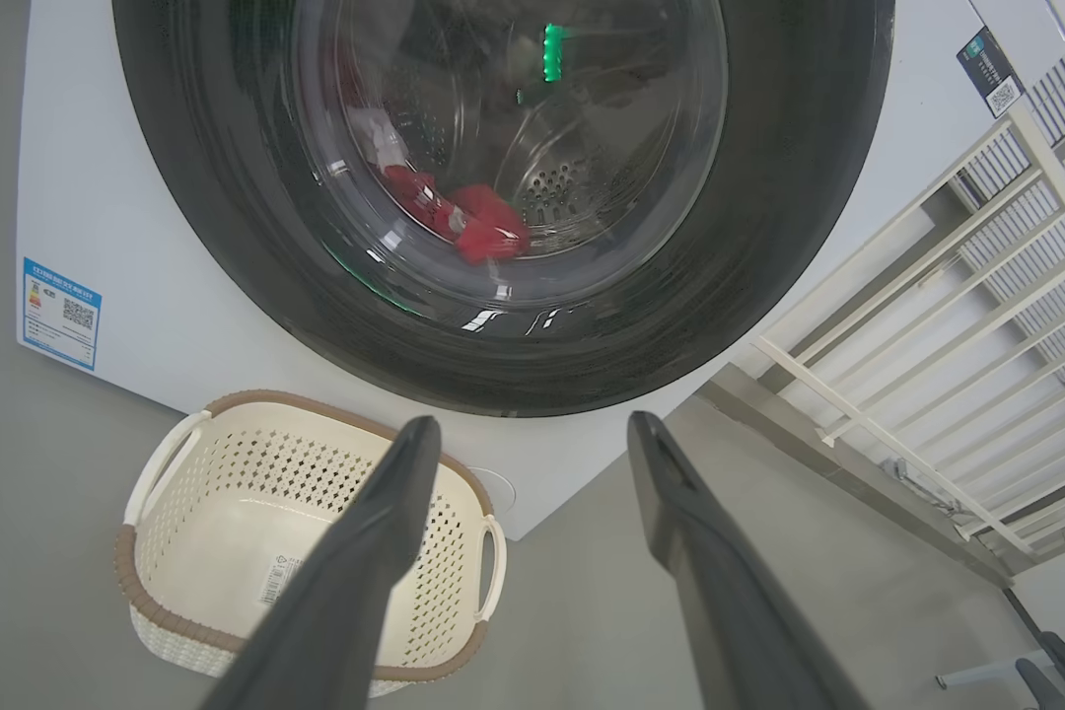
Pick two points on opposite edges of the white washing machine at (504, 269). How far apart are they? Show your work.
Real size ≈ 69.5 cm
Edges: (17, 269), (831, 269)
Size in pixels = 831 - 17 = 814 px
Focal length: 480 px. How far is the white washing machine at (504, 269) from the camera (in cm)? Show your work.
Depth = focal length × real size / size in pixels = 480 × 69.5 / 814 = 41.0 cm
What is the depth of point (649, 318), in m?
0.431
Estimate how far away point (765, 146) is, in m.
0.353
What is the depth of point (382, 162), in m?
0.402
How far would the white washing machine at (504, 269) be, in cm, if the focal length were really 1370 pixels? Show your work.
Depth = focal length × real size / size in pixels = 1370 × 69.5 / 814 = 117.0 cm
